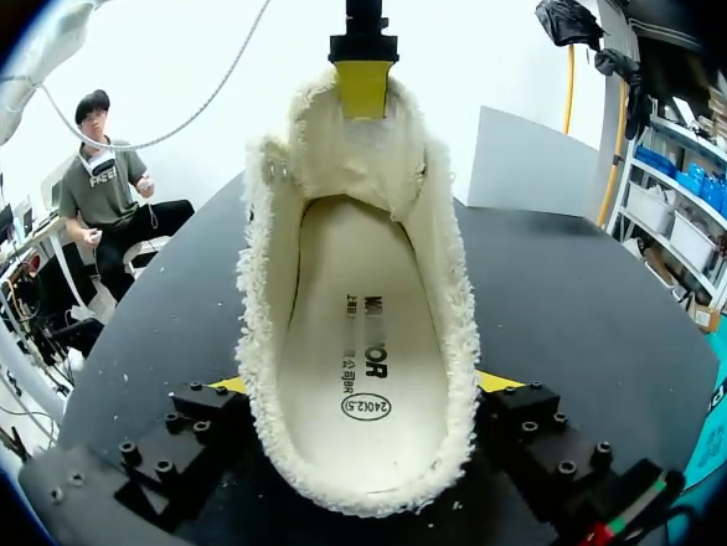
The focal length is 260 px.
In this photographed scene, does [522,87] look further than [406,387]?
Yes

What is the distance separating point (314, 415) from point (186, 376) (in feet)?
0.29

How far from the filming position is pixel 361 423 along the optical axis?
0.250 ft

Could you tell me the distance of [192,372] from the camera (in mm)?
114

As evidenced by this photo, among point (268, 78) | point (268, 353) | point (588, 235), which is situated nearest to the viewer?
point (268, 353)

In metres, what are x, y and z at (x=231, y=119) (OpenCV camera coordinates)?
(-0.689, -0.801, 1.061)

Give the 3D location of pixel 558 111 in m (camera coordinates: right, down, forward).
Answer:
(1.174, -0.999, 1.013)

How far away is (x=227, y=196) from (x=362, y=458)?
410 millimetres

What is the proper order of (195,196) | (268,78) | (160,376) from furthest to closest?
(195,196) > (268,78) > (160,376)

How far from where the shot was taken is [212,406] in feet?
0.20

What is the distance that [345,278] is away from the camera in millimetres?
127

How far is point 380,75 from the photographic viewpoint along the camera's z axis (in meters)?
0.08

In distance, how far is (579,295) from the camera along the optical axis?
0.569 feet

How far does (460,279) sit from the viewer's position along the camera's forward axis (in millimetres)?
85

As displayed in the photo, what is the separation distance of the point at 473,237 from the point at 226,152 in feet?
4.61

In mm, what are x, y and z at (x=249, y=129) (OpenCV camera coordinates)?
(-586, -741, 1109)

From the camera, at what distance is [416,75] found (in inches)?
40.45

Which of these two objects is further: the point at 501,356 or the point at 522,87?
the point at 522,87

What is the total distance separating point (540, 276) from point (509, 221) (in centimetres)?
12.4

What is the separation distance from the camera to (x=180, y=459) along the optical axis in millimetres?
41

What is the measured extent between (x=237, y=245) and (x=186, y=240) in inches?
3.20

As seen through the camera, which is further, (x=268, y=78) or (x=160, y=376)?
(x=268, y=78)
